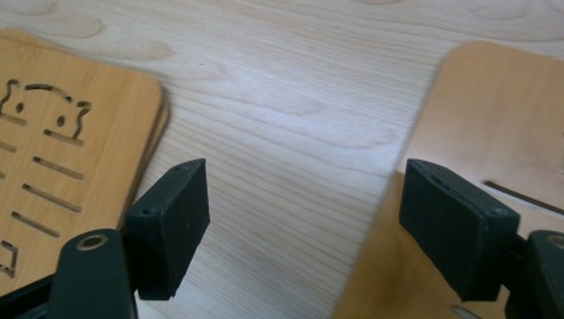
the single wooden board at (506, 125) distance from lens: 109 millimeters
distance from the single wooden board at (506, 125) to pixel (317, 85): 75 millimeters
pixel (369, 55) depth: 125 millimeters
farther item, pixel (444, 198) vs pixel (57, 250): pixel (57, 250)
pixel (65, 121) depth from viewpoint: 149 millimeters
pixel (65, 121) to pixel (444, 198) dist: 173 millimeters
pixel (325, 136) z-depth: 124 millimeters
